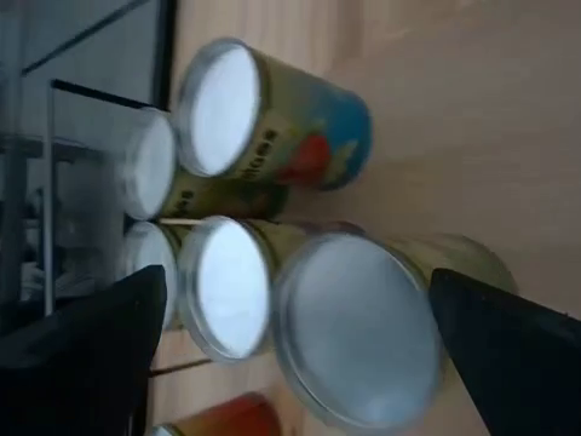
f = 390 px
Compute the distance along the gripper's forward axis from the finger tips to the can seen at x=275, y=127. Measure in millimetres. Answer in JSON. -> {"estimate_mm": 93}
